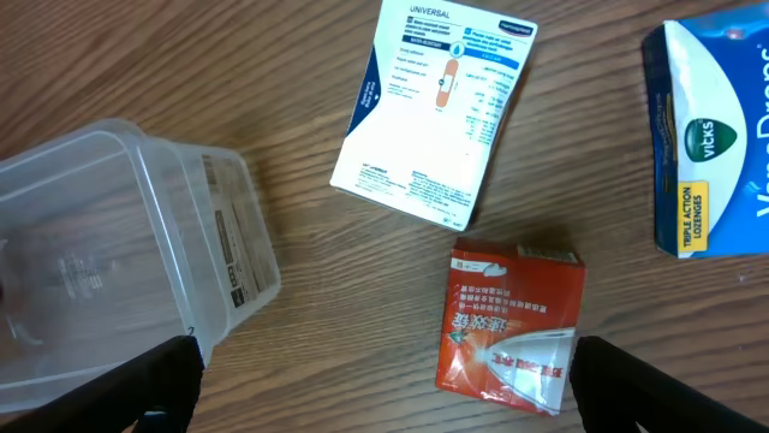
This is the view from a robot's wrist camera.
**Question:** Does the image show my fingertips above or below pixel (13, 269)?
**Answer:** In the image, the fingertips are below pixel (13, 269).

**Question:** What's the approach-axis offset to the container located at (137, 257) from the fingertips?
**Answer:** Roughly 20.3 cm ahead of the tips.

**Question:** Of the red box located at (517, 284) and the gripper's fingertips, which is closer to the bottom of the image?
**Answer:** The gripper's fingertips are closer to the bottom edge than the red box located at (517, 284).

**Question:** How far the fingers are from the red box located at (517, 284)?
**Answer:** Looks like 13.8 cm.

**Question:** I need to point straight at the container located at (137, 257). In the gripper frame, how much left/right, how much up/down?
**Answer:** Move 20.2 cm to the left and 9.4 cm down.

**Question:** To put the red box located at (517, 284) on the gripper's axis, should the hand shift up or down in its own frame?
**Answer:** To aim directly at the red box located at (517, 284), the end effector must shift, in its own frame, down.

